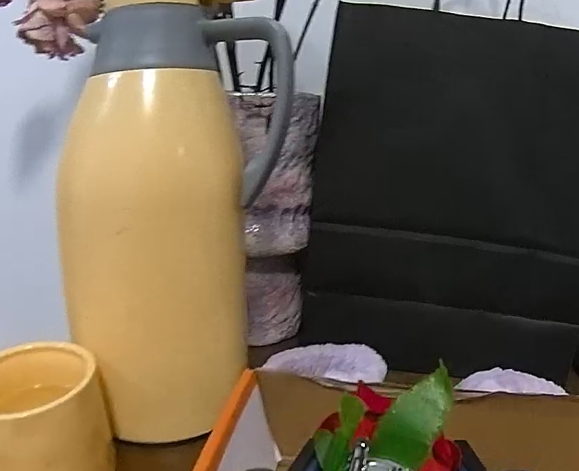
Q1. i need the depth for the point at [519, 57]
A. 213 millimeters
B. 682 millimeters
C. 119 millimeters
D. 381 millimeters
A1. D

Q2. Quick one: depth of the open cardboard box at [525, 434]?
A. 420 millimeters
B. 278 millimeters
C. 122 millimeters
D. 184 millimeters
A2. B

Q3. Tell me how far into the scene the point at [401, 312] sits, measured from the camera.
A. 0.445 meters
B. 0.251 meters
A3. A

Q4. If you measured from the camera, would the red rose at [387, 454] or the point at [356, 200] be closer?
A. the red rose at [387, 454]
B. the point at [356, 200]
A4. A

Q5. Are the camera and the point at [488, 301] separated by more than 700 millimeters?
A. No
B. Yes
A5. A

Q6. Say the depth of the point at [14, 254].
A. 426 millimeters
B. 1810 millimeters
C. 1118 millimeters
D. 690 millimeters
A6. D

